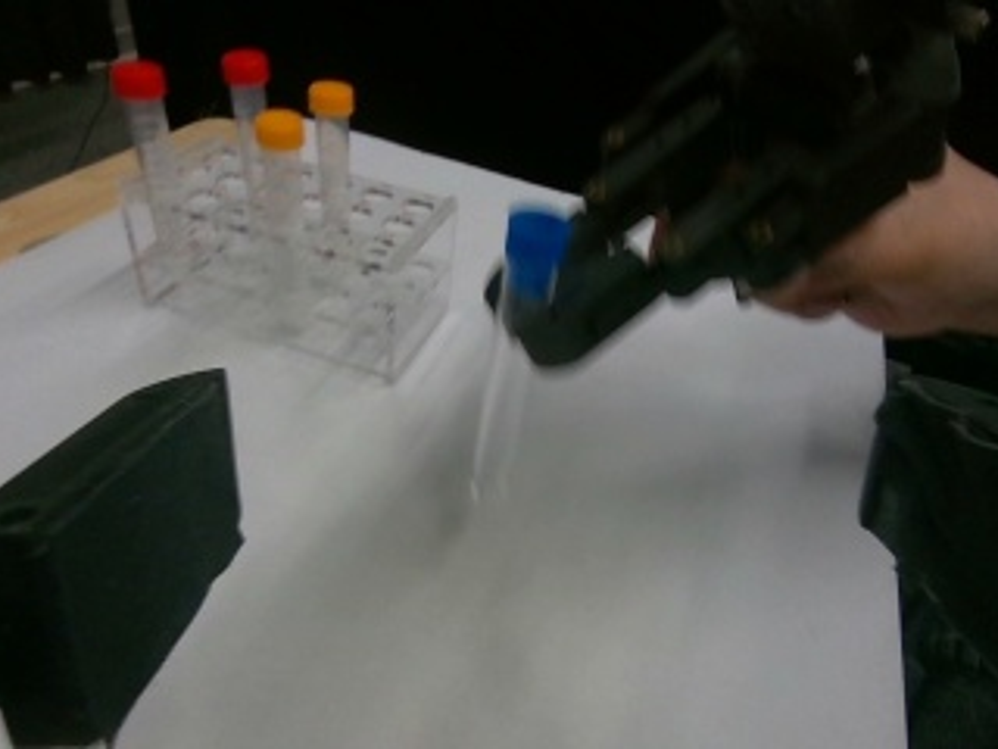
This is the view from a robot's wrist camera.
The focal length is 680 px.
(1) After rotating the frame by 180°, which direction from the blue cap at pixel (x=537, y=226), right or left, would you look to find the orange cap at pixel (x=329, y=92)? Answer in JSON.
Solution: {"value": "right"}
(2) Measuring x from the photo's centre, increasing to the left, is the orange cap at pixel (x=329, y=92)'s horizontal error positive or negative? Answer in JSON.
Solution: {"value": "positive"}
